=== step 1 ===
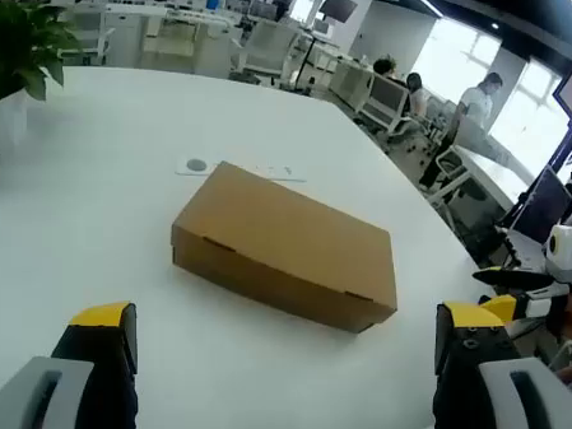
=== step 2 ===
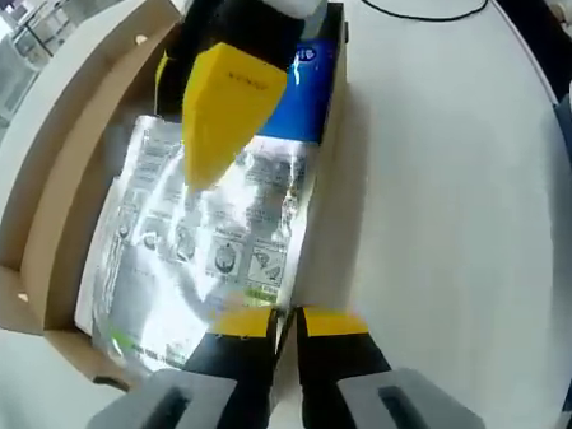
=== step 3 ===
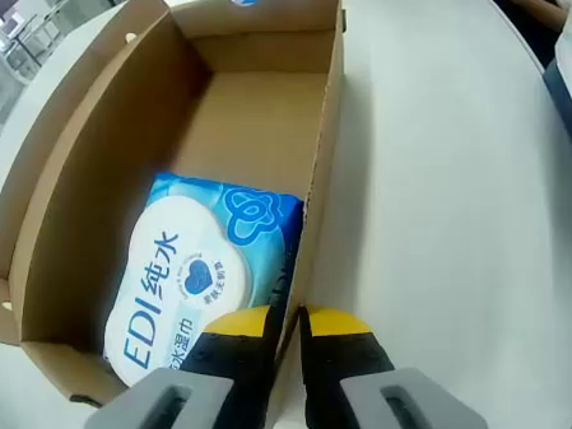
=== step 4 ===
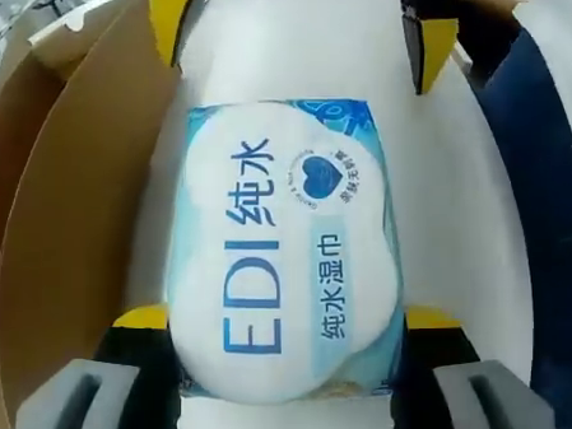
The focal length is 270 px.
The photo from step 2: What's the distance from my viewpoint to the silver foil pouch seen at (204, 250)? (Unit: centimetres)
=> 14 cm
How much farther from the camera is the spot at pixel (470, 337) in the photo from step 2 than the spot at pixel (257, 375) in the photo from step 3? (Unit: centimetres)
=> 9 cm
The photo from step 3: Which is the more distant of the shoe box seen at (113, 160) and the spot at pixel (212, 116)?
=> the spot at pixel (212, 116)
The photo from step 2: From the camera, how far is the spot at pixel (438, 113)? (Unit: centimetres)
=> 21 cm
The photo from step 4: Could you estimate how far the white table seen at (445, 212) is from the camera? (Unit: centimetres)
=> 15 cm
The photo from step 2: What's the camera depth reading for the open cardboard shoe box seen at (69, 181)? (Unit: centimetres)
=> 16 cm
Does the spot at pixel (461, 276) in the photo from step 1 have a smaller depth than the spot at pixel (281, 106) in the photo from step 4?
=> no
